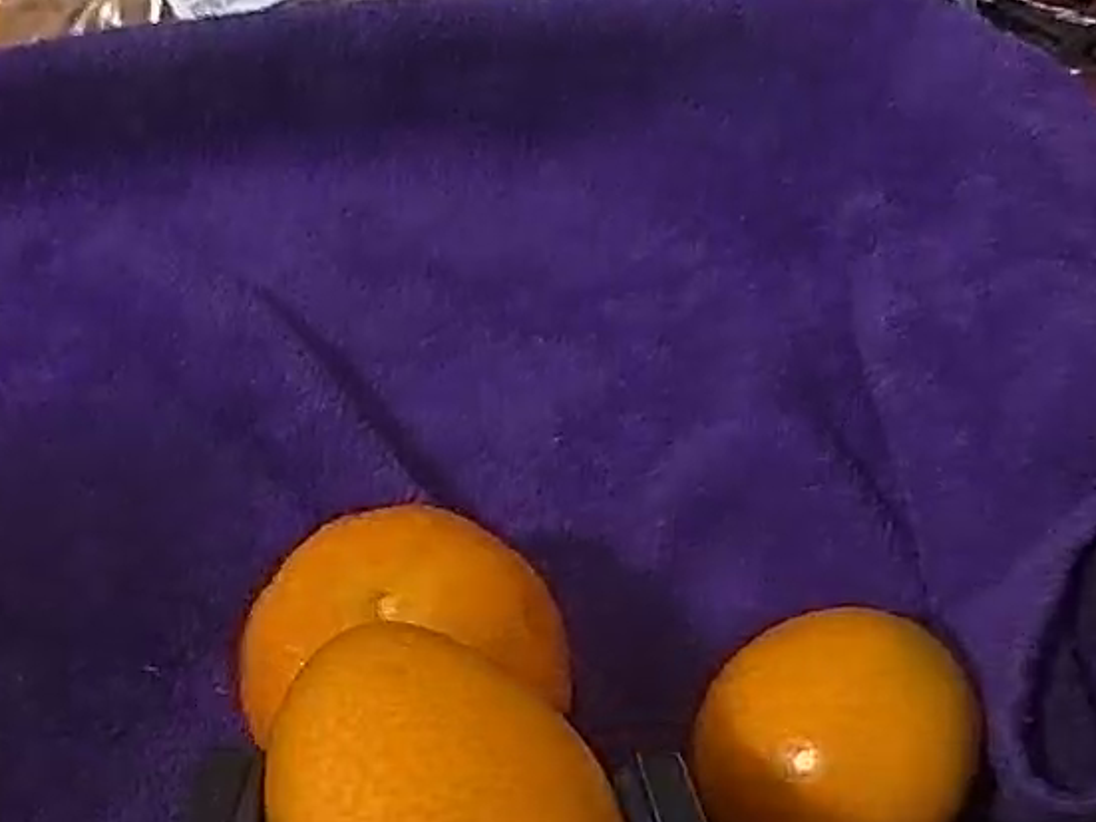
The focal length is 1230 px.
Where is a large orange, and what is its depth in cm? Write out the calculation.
Pixel: (402, 562)
Opposite edges: (242, 634), (552, 600)
Size in the image = sqrt((552 - 242)^2 + (634 - 600)^2) = 312 px
True size: about 3.8 cm
Depth = focal length * true size / size in the image = 1230 * 3.8 / 312 = 15.0 cm
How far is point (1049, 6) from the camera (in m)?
0.23
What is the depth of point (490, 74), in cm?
22.4
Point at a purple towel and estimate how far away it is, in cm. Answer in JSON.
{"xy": [768, 301], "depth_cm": 20.1}
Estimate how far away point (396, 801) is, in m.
0.10
